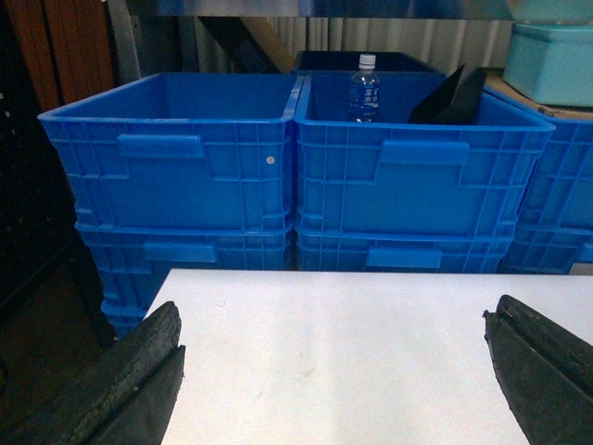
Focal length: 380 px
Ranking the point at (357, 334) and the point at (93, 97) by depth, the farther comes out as the point at (93, 97).
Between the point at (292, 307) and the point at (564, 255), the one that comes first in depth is the point at (292, 307).
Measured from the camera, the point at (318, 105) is 82.3 cm away.
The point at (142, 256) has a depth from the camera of 54.6 cm.
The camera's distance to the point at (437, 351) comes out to 41.2 cm.
